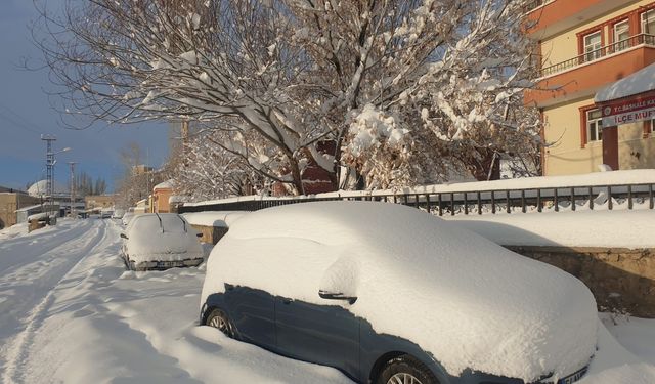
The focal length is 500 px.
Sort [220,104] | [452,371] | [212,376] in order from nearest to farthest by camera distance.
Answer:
[452,371] → [212,376] → [220,104]

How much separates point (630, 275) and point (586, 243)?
1.87 ft

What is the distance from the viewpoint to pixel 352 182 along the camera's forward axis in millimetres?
12789

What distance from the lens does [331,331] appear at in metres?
3.98

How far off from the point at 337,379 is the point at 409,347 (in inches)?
30.1

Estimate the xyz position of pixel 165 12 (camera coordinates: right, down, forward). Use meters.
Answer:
(-3.22, -3.56, 10.02)

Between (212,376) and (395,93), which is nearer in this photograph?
(212,376)

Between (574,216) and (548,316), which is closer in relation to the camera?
(548,316)

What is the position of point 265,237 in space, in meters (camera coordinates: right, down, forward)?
(-0.62, 0.45, 5.03)

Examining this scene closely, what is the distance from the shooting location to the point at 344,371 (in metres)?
3.90

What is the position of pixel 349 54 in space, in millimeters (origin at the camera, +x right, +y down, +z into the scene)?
(550, -3427, 12609)

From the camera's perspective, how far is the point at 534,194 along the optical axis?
6.96 meters

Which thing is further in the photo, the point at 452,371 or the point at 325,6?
the point at 325,6

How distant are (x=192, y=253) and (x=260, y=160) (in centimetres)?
466

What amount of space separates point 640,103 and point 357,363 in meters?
9.88

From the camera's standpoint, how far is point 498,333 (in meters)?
3.14

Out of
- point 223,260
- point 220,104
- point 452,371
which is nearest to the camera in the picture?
point 452,371

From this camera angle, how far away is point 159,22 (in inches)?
412

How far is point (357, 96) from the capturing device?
11719 millimetres

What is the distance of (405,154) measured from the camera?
9555 millimetres

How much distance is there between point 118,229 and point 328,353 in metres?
37.0

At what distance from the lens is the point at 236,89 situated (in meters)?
10.6

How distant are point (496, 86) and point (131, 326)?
750cm
